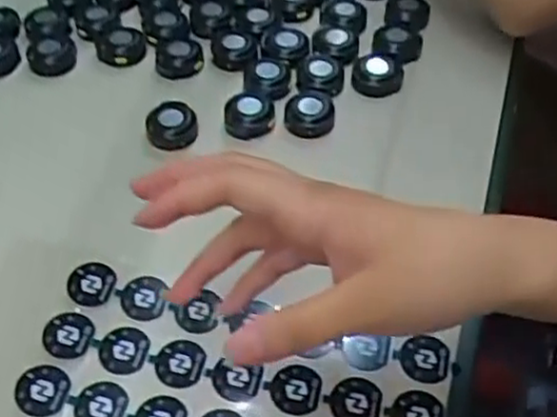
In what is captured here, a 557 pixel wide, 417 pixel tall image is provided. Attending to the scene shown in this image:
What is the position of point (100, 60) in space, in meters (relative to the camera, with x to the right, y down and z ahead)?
(-0.113, -0.094, 0.472)

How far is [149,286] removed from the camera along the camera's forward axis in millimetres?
363

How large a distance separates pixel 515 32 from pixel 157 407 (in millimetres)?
303

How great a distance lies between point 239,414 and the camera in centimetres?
32.1

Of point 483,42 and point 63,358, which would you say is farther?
point 483,42

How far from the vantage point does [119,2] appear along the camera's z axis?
0.506 metres

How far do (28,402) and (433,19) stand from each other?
32.6 centimetres

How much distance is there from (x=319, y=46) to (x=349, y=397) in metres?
0.229

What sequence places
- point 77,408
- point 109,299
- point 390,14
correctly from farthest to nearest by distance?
point 390,14, point 109,299, point 77,408

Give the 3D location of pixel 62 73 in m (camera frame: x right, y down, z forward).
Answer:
(-0.135, -0.084, 0.463)

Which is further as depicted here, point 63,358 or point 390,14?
point 390,14

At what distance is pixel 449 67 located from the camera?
1.577 ft

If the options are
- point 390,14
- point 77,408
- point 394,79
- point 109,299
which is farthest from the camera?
point 390,14

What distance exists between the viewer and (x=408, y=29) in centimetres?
47.1

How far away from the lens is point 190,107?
17.58 inches

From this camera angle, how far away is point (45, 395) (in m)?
0.323

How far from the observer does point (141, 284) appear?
362mm

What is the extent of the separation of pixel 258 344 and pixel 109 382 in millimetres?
110

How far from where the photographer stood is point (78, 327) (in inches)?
13.65

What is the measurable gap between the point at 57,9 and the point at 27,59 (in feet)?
0.151

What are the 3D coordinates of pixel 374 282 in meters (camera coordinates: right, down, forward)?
(0.032, 0.025, 0.248)

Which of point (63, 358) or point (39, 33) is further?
point (39, 33)

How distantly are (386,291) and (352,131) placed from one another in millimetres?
244
